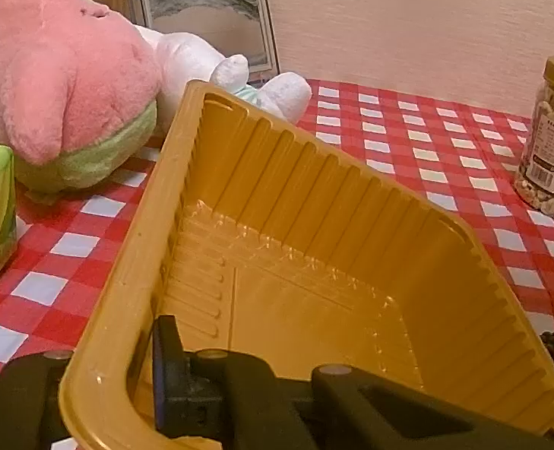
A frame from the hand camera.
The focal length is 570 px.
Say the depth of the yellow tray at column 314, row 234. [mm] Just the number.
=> 342
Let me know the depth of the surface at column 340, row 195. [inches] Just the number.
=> 13.2
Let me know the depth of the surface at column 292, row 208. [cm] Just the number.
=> 33.6
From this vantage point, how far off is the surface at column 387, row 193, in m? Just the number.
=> 0.335
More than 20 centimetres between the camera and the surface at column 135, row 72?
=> yep
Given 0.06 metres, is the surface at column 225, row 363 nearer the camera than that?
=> nope
